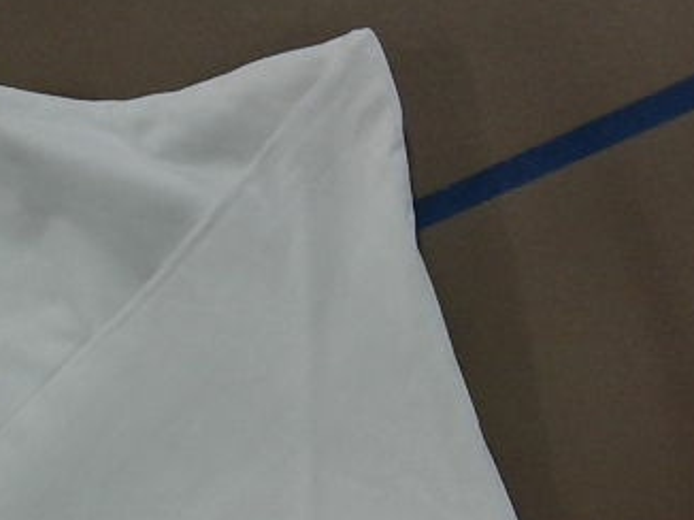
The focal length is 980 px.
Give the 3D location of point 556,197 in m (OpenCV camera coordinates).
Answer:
(0.068, -0.021, 0.330)

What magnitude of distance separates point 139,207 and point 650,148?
0.579ft

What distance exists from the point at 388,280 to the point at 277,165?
5.6 cm

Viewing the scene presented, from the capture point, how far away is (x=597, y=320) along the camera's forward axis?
0.328 metres

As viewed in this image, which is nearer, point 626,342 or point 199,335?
point 626,342

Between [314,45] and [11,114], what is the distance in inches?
4.73

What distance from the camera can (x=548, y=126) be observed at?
1.083 feet

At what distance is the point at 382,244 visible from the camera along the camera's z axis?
335 mm

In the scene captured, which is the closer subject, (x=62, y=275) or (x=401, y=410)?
(x=401, y=410)

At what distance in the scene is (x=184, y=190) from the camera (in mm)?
353

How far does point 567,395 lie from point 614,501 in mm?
36

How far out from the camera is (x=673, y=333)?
32.3 centimetres

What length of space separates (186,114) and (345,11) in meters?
0.068

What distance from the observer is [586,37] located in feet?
1.074

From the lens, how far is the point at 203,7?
0.353m

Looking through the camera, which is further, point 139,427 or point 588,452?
point 139,427

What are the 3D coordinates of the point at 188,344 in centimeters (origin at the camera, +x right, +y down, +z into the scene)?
(-5.7, 3.0, 35.2)

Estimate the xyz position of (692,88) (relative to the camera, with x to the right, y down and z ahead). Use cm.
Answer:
(10.9, -5.4, 32.1)

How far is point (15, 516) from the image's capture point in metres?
0.365

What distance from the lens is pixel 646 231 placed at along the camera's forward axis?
32.5 centimetres

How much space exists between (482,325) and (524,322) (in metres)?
0.014
